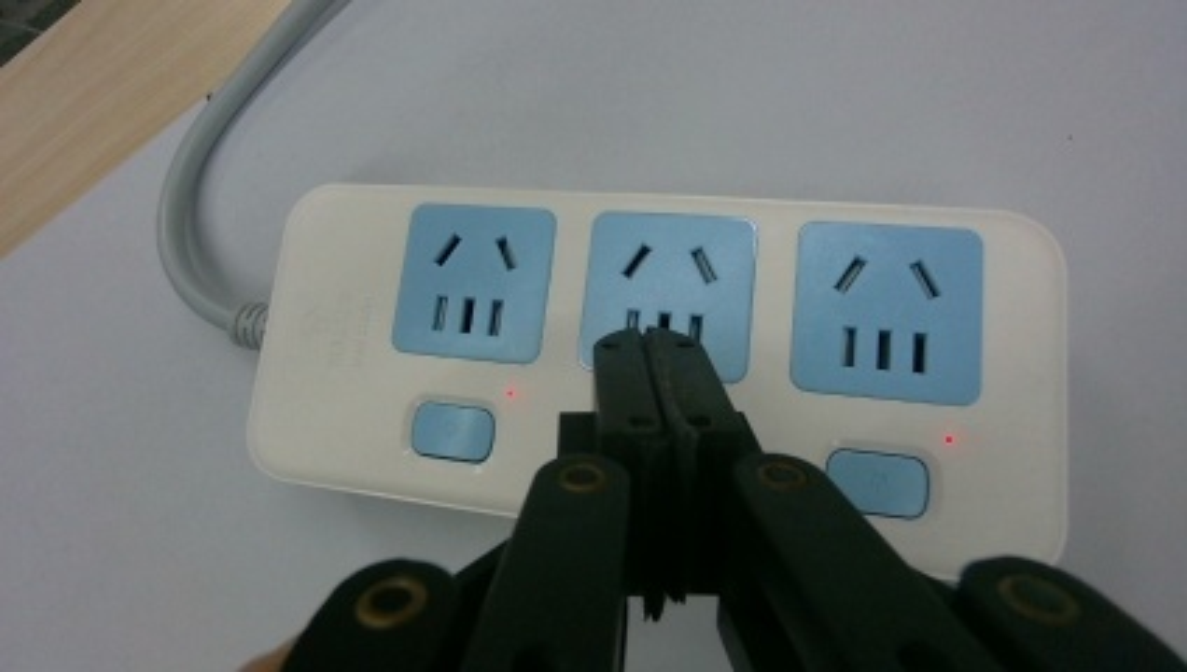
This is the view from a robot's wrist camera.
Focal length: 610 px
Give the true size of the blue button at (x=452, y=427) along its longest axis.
1.7 cm.

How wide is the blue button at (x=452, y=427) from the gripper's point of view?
1.0 cm.

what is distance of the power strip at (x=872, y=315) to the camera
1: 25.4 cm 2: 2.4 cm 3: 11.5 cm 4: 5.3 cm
3

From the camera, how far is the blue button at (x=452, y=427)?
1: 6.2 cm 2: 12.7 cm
2

